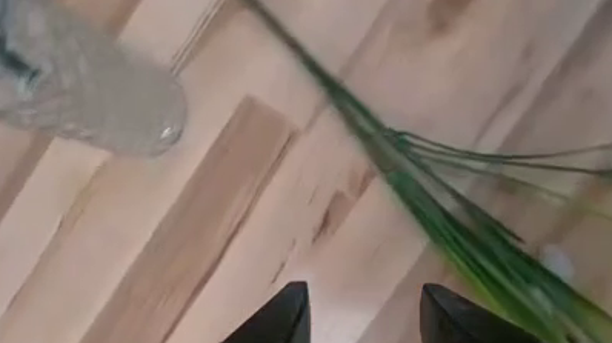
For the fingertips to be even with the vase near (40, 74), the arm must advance 9.8 cm.
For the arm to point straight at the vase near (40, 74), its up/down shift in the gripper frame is 4.0 cm up.
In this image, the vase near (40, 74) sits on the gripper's left.
